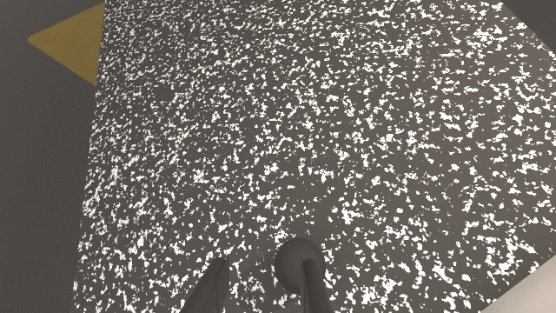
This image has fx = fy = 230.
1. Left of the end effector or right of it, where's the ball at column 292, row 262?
right
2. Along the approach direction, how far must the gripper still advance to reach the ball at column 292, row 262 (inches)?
3.9 in
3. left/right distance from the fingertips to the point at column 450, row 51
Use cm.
25.2 cm right
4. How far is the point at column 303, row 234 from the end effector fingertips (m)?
0.168 m
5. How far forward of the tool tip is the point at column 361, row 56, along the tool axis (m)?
0.244 m
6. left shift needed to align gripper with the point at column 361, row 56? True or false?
false
